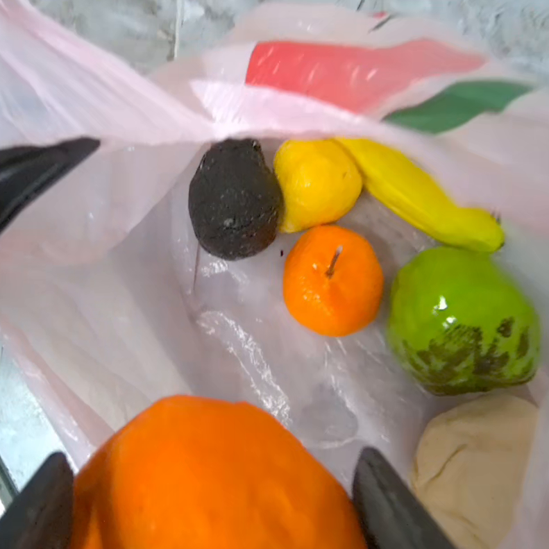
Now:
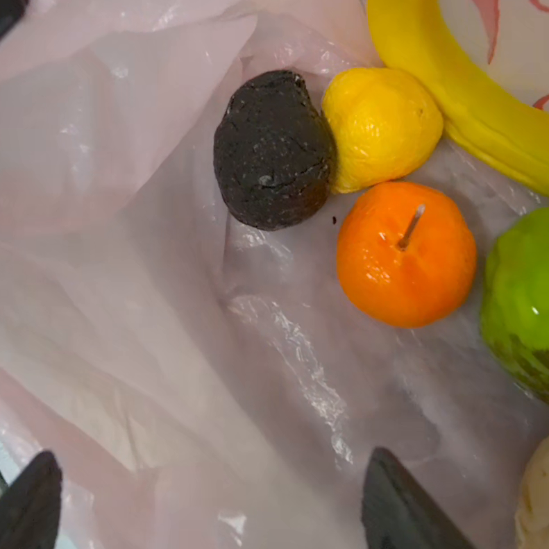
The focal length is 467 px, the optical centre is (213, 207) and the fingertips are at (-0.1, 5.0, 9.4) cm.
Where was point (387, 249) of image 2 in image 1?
[318, 276]
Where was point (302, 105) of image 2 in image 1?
[258, 165]
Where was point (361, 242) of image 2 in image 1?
[300, 271]
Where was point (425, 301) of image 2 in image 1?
[345, 316]
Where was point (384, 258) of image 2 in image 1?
[316, 283]
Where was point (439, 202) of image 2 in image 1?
[357, 242]
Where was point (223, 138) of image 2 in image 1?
[196, 188]
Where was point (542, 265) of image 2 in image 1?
[424, 290]
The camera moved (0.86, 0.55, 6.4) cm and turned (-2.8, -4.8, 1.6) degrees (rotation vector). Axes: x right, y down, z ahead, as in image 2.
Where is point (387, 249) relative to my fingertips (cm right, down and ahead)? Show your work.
Match in image 1: (318, 276)
Lens distortion: small
Corrected for the turn = (318, 276) rotated by (2.8, 4.8, -1.6) degrees = (361, 251)
Disparity in x = 361 - 387 = -26 px
Pixels from centre = 361 - 213 = 148 px
Depth = (focal length · move right - pixels from centre · move ahead) / disparity = (467 · 0.86 - 148 · 6.4) / (-26) = (401.62 - 947.2) / (-26) = -545.58 / (-26) = 21.0 cm
Right of the camera = (x - centre x) · depth / focal length = (387 - 213) · 21.0 / 467 = 7.8 cm
Down from the camera = (y - centre y) · depth / focal length = (249 - 207) · 21.0 / 467 = 1.9 cm
Offset = (right, down, depth) - fingertips = (7.8, 1.9, 21.0) - (-0.1, 5.0, 9.4) = (7.9, -3.1, 11.6) cm
Between the fingers? no
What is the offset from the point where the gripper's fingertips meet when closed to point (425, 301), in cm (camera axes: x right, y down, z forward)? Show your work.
Match in image 1: (345, 316)
Lens distortion: small
Corrected for the turn = (345, 316) rotated by (2.8, 4.8, -1.6) degrees = (390, 291)
Disparity in x = 390 - 425 = -35 px
Pixels from centre = 390 - 213 = 177 px
Depth = (focal length · move right - pixels from centre · move ahead) / disparity = (467 · 0.86 - 177 · 6.4) / (-35) = (401.62 - 1132.8) / (-35) = -731.18 / (-35) = 20.9 cm
Right of the camera ≈ 9.5 cm
Down from the camera ≈ 3.9 cm
Offset = (right, down, depth) - fingertips = (9.5, 3.9, 20.9) - (-0.1, 5.0, 9.4) = (9.6, -1.1, 11.5) cm
Between the fingers? no
